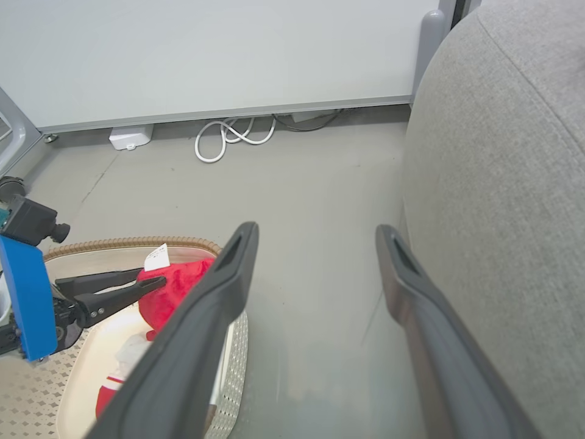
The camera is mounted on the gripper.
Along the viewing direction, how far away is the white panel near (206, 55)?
23.2 inches
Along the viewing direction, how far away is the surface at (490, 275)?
6.1 inches
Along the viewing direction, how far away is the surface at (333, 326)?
16.6 inches
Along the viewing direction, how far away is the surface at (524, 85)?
6.5 inches
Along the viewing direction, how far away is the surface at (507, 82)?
7.0 inches
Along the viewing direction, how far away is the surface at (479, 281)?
6.5 inches
